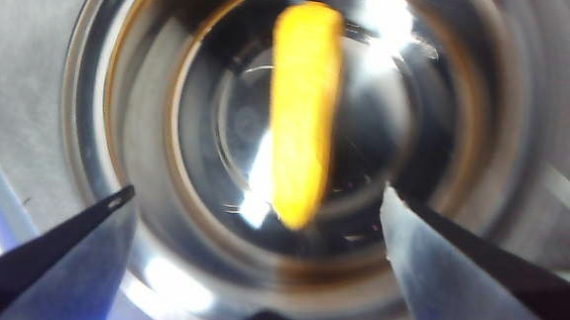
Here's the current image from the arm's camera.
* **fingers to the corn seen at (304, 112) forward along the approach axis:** 11 centimeters
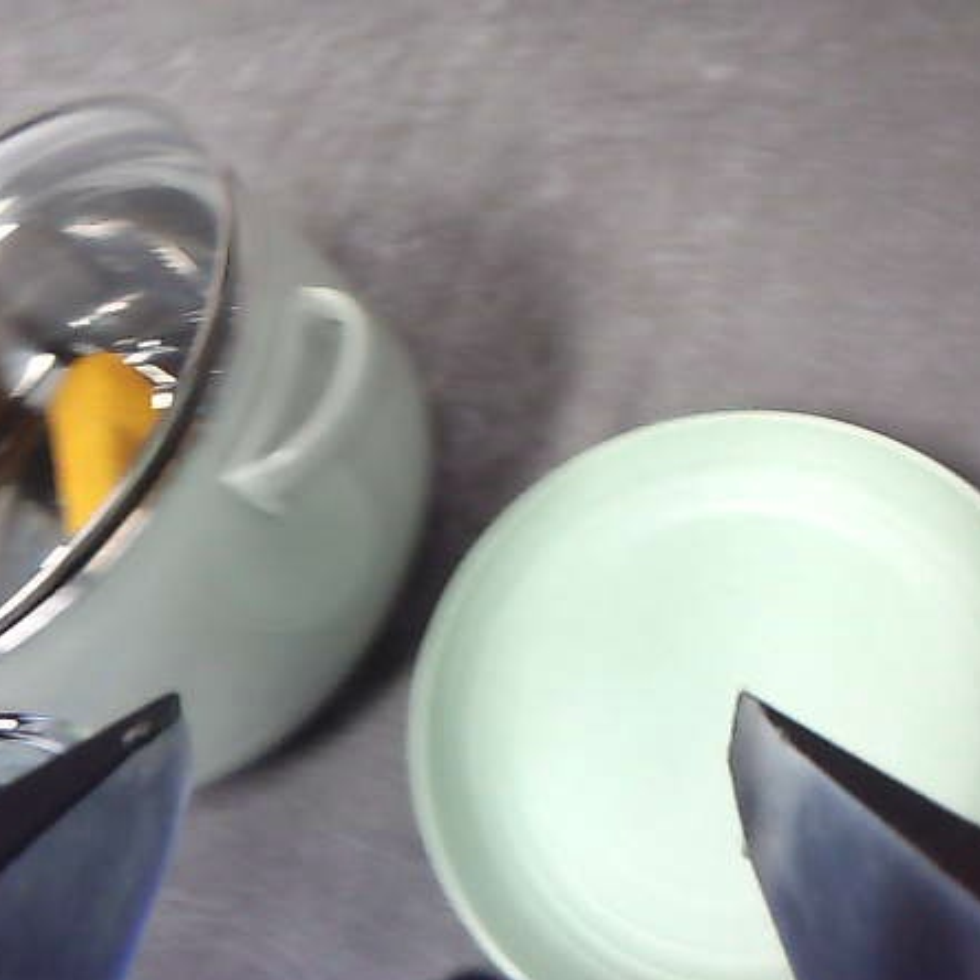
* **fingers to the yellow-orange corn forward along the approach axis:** 27 centimeters
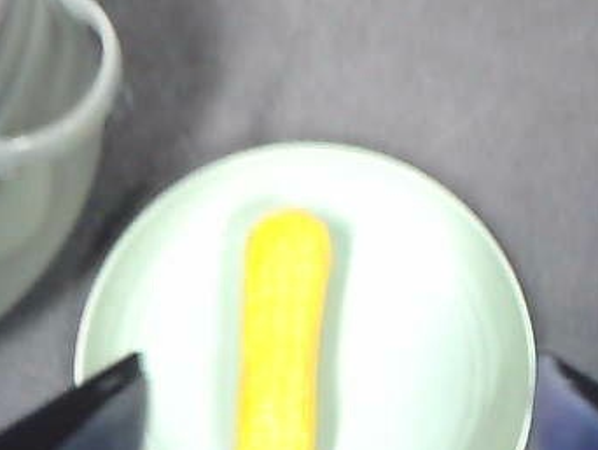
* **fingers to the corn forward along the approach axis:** 17 centimeters
